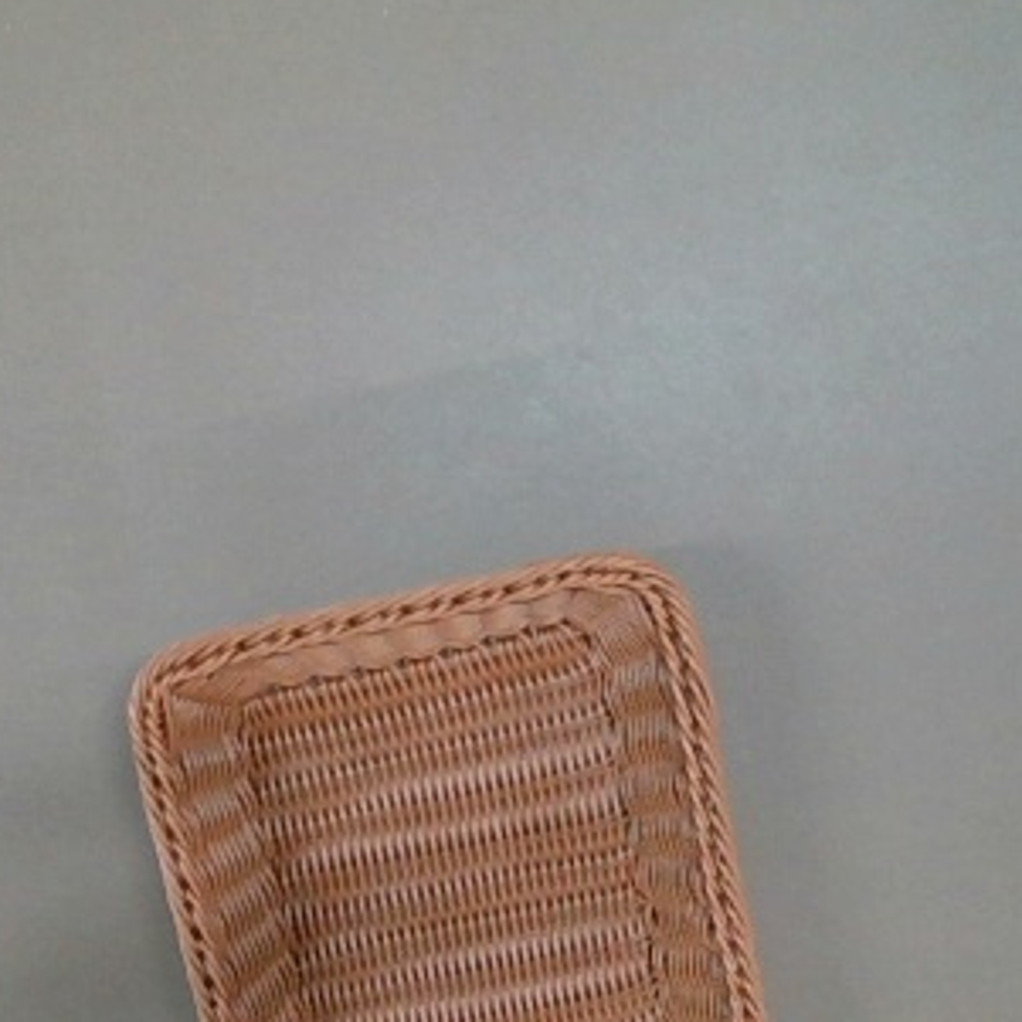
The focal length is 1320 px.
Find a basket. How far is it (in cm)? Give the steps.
Position in the image: (432, 806)
Endpoints: (200, 1017), (742, 905)
Size in pixels = √((742 − 200)² + (1017 − 905)²) = 553 px
Physical size ≈ 24.2 cm
Depth = focal length × physical size / size in pixels = 1320 × 24.2 / 553 = 57.8 cm
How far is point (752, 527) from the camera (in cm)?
60.3
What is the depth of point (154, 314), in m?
0.595
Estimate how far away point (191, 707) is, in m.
0.589
